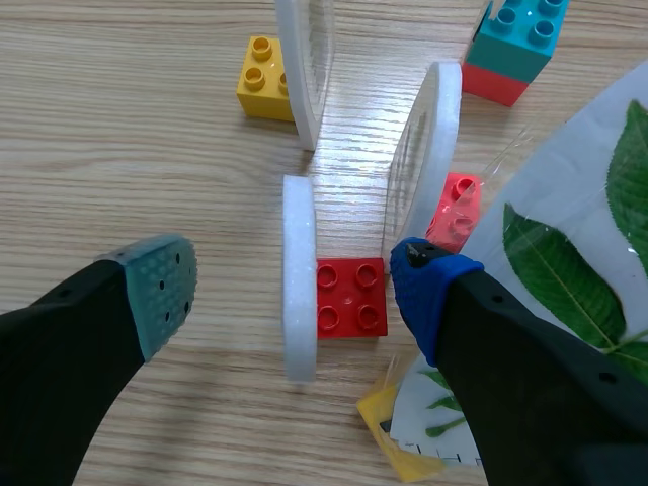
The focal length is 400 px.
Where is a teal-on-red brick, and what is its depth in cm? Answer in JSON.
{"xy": [515, 46], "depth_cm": 16.7}
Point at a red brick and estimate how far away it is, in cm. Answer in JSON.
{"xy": [351, 296], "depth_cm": 16.1}
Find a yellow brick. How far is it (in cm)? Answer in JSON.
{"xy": [261, 77], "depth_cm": 17.9}
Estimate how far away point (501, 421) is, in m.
0.085
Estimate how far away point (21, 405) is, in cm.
6.7
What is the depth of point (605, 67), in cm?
20.9
